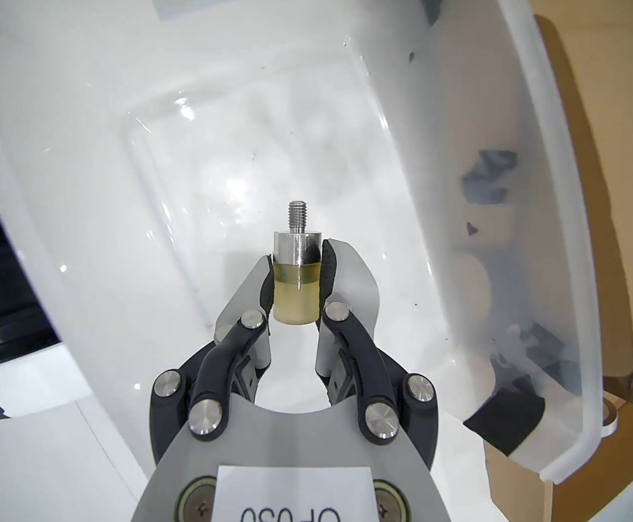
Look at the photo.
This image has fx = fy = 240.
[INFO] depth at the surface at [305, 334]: 18.2 centimetres
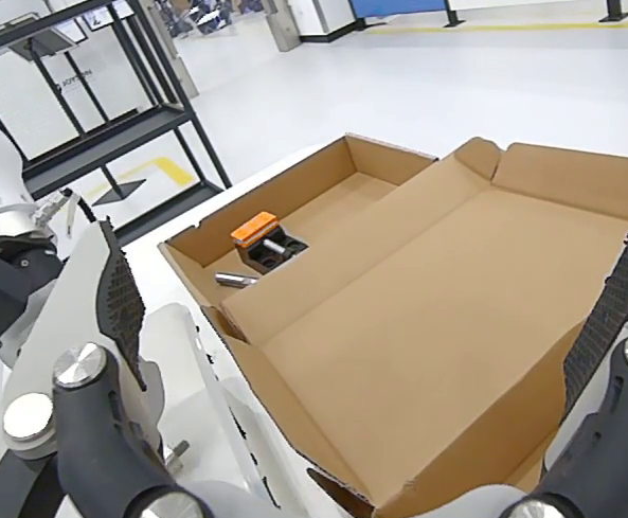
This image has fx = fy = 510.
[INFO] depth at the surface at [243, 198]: 73.7 centimetres
